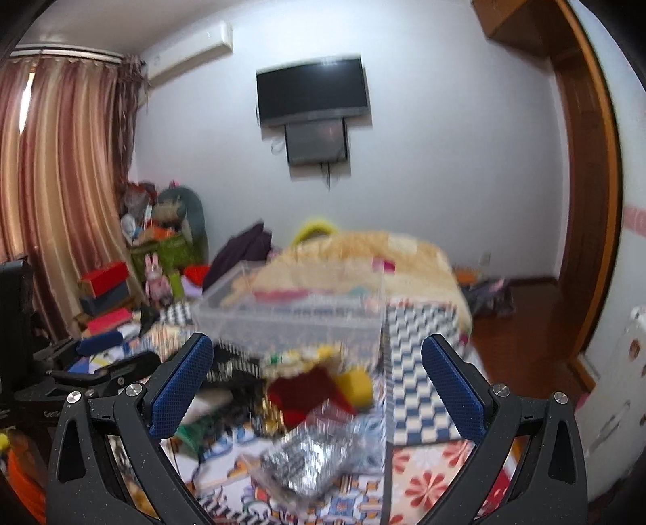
### depth of the spot at (306,391)
Answer in inches. Number only.
8.2

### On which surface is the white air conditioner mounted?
On the wall, near the curtain.

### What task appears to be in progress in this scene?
A two-jawed gripper appears to be sorting or picking up assorted items from a cluttered surface.

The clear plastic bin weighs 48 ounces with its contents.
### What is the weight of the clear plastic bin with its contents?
48 ounces.

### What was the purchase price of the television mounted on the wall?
The photo cannot tell.

